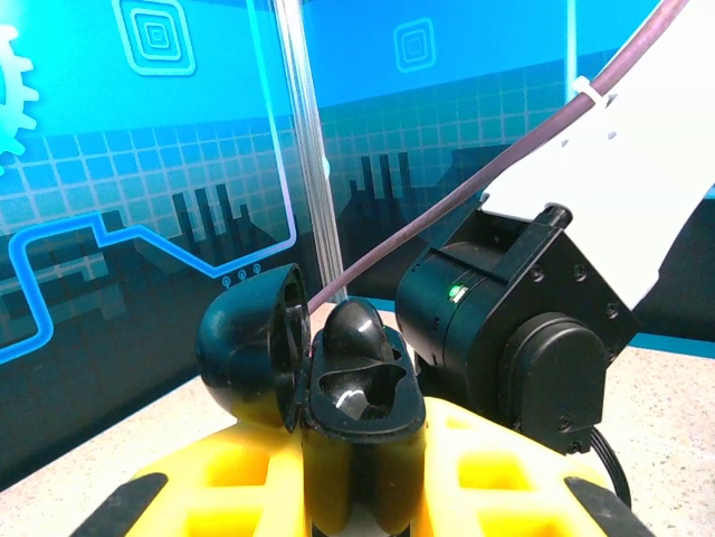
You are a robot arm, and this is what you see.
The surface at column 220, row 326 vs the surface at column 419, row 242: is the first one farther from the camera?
No

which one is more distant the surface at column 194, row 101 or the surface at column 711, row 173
surface at column 194, row 101

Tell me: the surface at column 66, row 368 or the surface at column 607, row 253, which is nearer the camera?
surface at column 607, row 253

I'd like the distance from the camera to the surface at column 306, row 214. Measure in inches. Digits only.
37

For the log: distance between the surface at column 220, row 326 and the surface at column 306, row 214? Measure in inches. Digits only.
35

